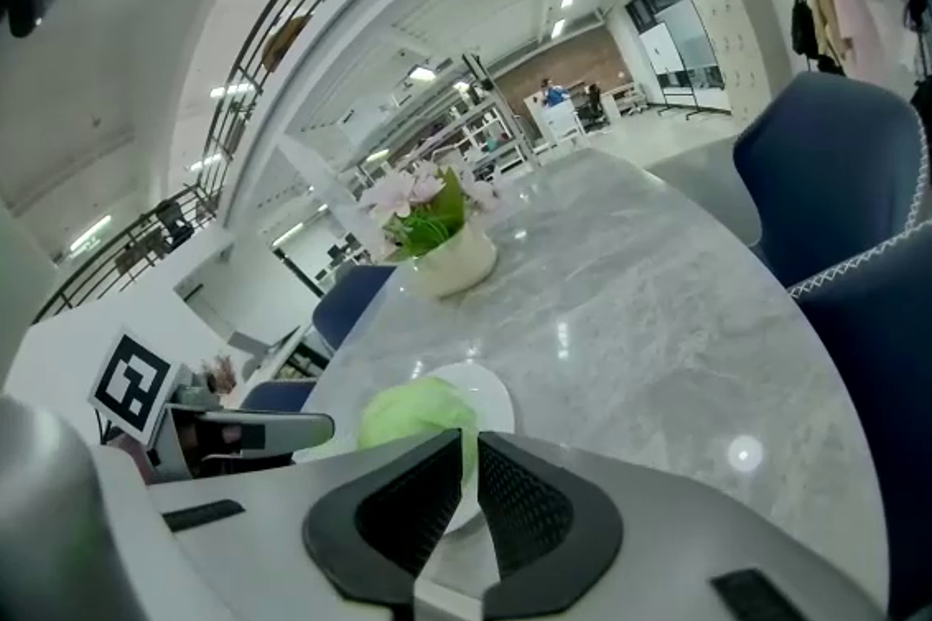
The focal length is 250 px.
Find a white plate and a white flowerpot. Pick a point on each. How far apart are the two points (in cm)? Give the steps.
White plate: pixel (476, 384), depth ≈ 22.1 cm
White flowerpot: pixel (461, 261), depth ≈ 32.8 cm
Offset across the image ≈ 13.5 cm
Depth offset = 32.8 - 22.1 = 10.7 cm
Straight-line distance = √(offset across the image² + depth offset²) = √(13.5² + 10.7²) = 17.2 cm
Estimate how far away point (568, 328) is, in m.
0.20
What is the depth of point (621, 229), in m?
0.26
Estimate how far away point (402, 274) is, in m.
0.66
